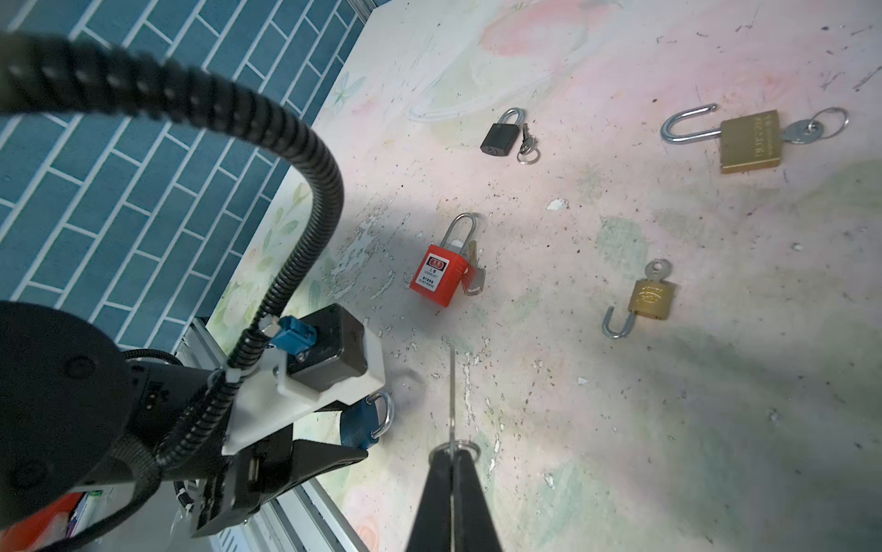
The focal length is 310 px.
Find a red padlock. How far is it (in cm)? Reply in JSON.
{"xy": [442, 269], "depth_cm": 28.2}
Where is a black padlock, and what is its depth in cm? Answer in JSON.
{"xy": [503, 133], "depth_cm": 31.5}
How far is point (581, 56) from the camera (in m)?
0.308
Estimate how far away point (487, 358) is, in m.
0.251
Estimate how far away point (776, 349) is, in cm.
16.4
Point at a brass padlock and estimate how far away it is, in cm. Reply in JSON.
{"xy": [653, 292], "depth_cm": 19.6}
